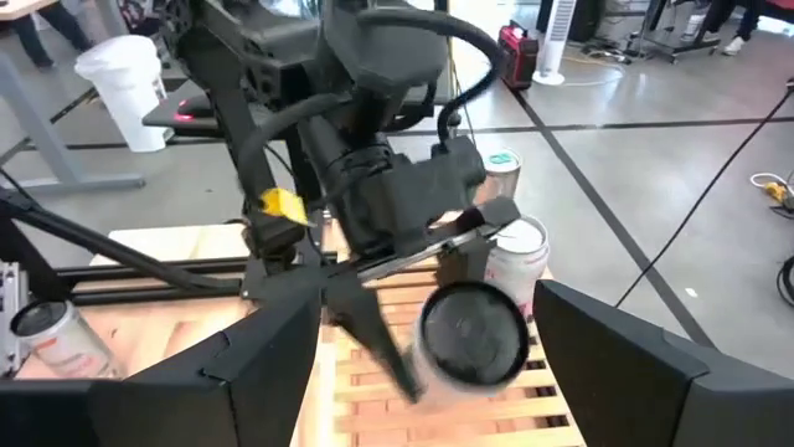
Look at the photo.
Query: I'd like to know the vertical offset, gripper frame, from my fingers' line to the can.
Result: down 62 mm
Query: Does the end effector have to travel left to line up with the can? Return a boolean.
Result: false
Query: Depth estimate for the can, please.
Result: about 199 mm
